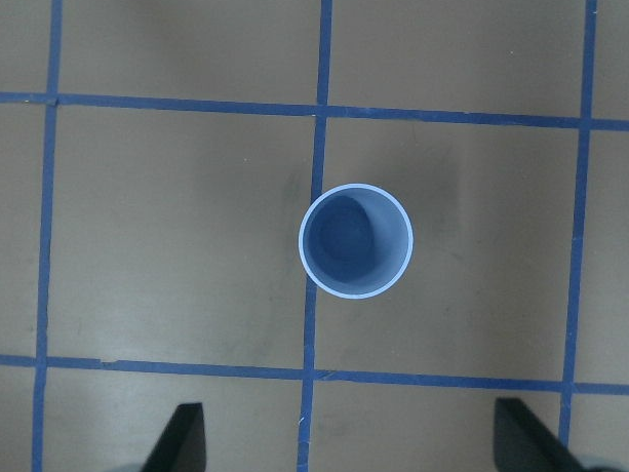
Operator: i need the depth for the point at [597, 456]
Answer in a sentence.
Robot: The point at [597, 456] is at a depth of 44cm.
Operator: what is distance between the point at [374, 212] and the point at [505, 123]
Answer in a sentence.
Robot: The point at [505, 123] lies at a distance from the point at [374, 212] of about 15cm.
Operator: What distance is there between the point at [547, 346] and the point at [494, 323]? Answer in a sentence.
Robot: In the real scene, the point at [547, 346] and the point at [494, 323] are separated by 5cm, point to point.
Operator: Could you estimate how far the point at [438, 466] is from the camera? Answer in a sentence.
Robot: Measured from the camera, the point at [438, 466] is 44cm away.
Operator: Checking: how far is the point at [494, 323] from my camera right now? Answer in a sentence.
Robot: Relative to the camera, the point at [494, 323] sits at a depth of 44cm.
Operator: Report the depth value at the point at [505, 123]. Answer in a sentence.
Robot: Seen from the camera, the point at [505, 123] lies at a depth of 43cm.
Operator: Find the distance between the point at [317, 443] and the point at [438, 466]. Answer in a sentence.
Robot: The distance of the point at [317, 443] from the point at [438, 466] is about 11cm.
